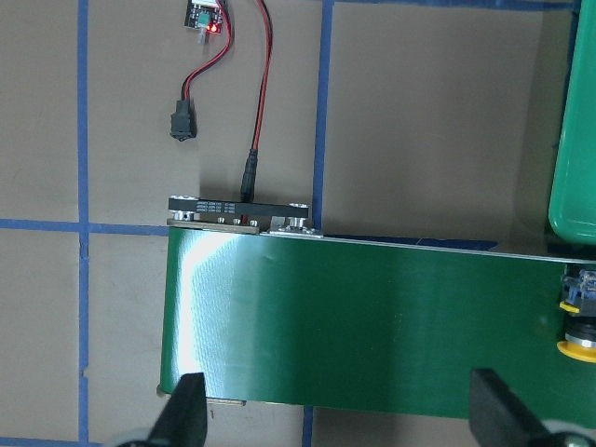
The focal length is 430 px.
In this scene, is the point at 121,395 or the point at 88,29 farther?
the point at 121,395

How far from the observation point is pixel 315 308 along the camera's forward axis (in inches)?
14.65

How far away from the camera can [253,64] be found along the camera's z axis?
1.397 ft

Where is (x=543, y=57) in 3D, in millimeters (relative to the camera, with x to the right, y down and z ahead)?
(239, -166, 424)

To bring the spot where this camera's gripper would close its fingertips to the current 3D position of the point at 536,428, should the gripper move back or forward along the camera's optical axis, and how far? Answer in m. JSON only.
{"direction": "back", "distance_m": 0.050}

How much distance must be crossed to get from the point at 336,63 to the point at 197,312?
270 millimetres

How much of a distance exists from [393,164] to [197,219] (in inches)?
7.87

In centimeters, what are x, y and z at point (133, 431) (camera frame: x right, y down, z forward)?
(-17.8, 22.1, 46.1)

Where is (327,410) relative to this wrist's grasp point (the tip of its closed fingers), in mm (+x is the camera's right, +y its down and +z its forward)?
(16, 138, 295)

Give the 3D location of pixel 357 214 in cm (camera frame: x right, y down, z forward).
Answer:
(5.7, -1.1, 43.8)

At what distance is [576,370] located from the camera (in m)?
0.38

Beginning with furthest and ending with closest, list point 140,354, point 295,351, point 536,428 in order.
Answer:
point 140,354 → point 295,351 → point 536,428

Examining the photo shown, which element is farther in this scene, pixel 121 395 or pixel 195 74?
pixel 121 395

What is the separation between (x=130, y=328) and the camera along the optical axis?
45.1 centimetres

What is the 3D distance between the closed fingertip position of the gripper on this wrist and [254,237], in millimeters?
220

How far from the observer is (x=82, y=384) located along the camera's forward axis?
45.7cm

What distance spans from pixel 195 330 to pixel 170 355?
0.103 feet

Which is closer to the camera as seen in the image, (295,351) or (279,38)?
(295,351)

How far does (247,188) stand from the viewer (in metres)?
0.43

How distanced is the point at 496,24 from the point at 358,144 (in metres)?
0.18

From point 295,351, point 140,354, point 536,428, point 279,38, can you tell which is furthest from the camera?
point 140,354

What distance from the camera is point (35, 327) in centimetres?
45.2

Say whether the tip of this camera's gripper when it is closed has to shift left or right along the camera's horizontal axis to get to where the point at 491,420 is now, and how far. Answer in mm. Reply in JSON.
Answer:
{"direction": "right", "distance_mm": 44}

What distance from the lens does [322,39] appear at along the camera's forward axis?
42.3 cm

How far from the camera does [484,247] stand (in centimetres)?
44.0

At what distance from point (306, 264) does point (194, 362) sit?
131 millimetres

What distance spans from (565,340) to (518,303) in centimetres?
5.4
